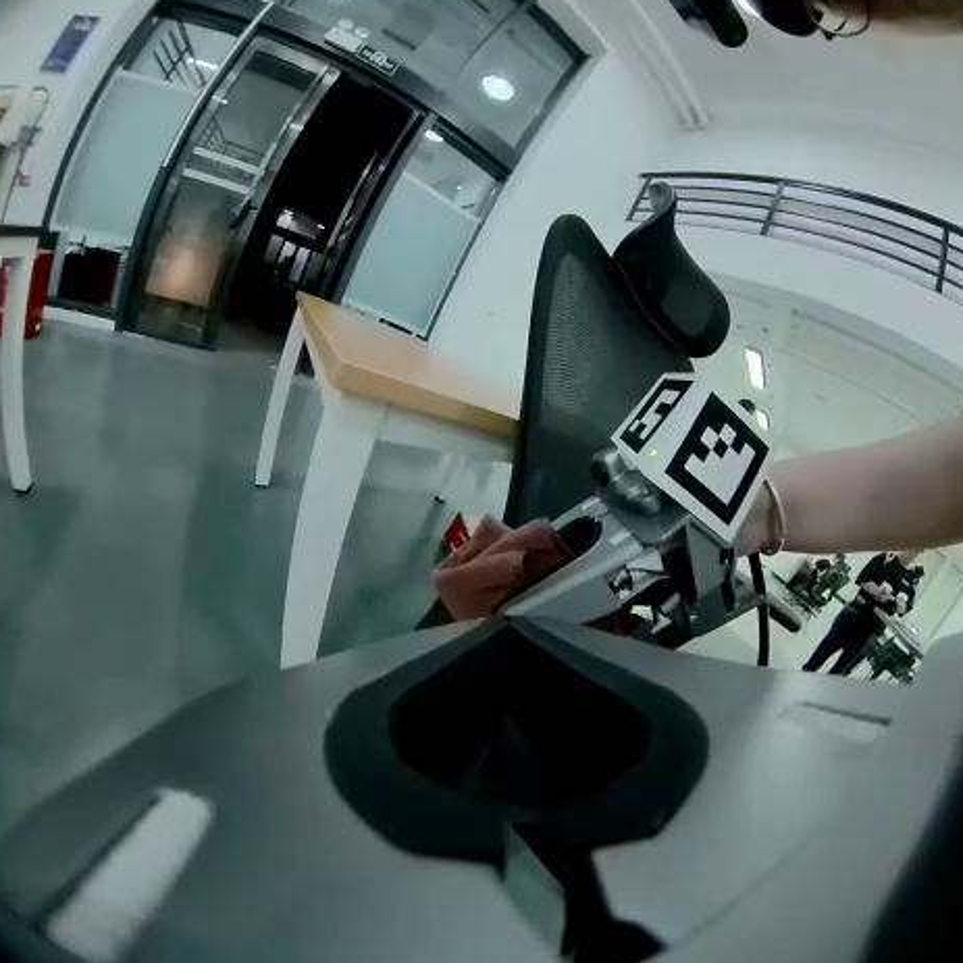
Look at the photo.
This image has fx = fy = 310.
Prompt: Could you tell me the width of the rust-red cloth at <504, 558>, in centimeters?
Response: Approximately 4.6 centimeters.

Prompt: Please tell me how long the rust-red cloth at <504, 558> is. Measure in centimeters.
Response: About 8.1 centimeters.

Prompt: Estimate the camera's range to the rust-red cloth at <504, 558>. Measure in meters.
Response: The rust-red cloth at <504, 558> sits about 0.179 meters away.

